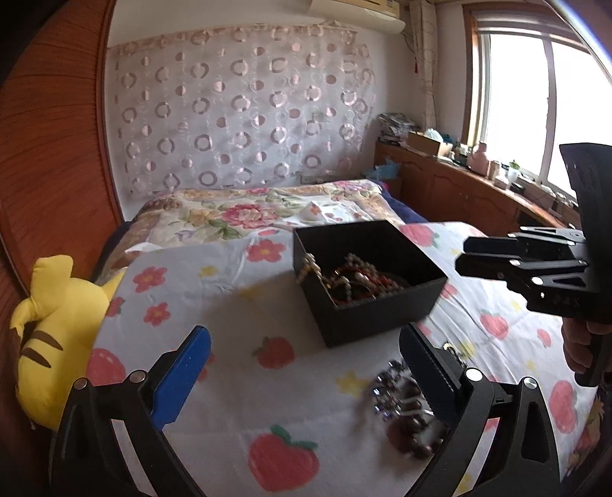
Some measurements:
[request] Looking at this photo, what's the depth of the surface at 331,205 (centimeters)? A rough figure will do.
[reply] 117cm
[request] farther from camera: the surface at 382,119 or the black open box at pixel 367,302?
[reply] The surface at 382,119
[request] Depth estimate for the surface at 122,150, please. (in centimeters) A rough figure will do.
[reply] 138cm
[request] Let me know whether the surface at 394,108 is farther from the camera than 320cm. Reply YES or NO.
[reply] NO
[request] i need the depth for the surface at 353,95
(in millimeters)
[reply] 1702mm
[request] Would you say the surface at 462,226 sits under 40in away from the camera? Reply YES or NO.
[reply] YES
